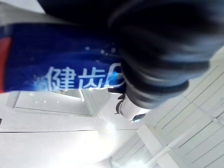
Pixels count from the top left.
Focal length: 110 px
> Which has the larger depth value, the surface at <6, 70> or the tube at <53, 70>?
My answer is the tube at <53, 70>.
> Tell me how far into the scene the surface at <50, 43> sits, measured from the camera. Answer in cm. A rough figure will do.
About 10 centimetres from the camera.
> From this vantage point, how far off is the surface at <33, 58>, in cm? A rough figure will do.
It's 10 centimetres away.
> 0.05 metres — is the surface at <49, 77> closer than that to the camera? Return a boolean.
false
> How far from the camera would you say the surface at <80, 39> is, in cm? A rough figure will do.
It's roughly 9 centimetres from the lens.
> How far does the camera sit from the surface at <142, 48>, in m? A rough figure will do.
About 0.07 metres.
